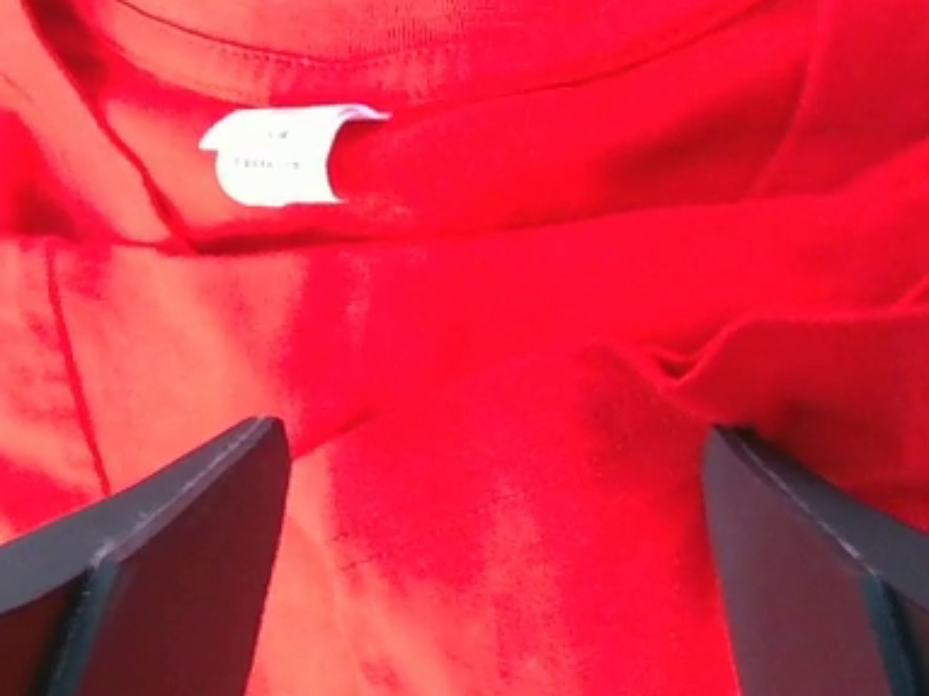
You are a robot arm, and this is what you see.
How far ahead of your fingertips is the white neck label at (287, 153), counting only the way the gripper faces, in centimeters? 3.9
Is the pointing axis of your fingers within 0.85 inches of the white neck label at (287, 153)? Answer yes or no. No
